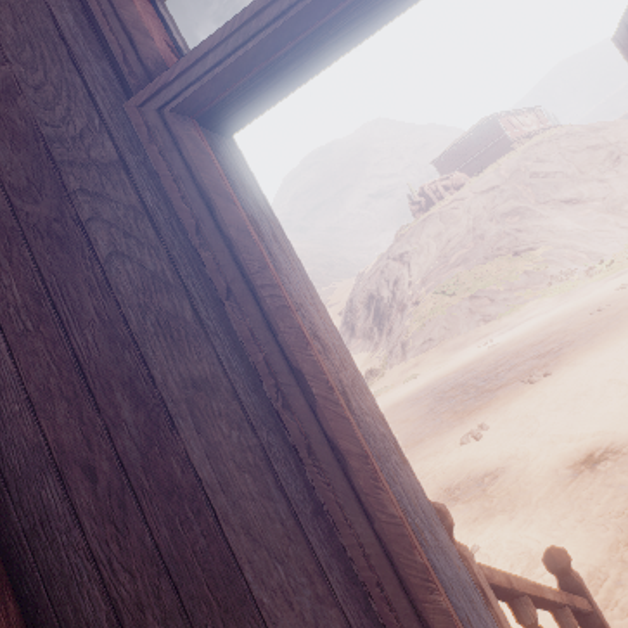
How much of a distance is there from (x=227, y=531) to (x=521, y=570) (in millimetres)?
4795

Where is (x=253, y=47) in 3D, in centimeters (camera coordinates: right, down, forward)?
(-14, -61, 118)

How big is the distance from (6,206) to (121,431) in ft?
2.41

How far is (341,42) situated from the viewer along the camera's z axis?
1.30 m

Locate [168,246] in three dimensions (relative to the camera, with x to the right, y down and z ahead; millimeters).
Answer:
(-376, -180, 1396)

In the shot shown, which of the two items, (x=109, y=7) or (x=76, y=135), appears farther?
(x=76, y=135)

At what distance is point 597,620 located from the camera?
275 centimetres

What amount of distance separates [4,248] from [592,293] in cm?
2113

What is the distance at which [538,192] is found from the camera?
32.1 m

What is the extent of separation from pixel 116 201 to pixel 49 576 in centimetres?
105

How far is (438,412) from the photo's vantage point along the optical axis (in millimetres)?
13999

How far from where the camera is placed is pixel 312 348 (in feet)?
4.06

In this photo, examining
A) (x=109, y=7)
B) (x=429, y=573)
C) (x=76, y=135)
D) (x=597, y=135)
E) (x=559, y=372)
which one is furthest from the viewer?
(x=597, y=135)

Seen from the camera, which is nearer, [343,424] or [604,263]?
[343,424]

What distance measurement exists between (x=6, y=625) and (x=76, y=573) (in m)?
0.25

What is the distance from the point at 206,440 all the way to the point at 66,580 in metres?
0.60

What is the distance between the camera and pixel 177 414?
143 centimetres

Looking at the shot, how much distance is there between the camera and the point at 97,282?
148cm

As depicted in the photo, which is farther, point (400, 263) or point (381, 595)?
point (400, 263)

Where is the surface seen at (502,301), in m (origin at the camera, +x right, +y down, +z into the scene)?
(8.47, -0.72, 25.51)

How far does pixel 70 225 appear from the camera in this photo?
1.49 m

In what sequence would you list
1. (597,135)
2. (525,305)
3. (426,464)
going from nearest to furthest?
(426,464) < (525,305) < (597,135)

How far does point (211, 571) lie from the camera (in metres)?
1.44
